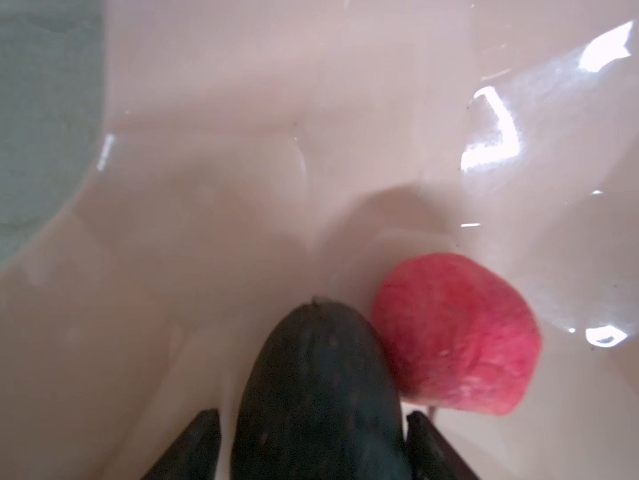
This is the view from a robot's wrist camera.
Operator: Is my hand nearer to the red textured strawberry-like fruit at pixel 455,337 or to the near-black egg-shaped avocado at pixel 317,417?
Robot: near-black egg-shaped avocado
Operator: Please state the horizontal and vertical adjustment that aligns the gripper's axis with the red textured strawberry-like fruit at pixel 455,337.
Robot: 4.3 cm right; 2.9 cm up
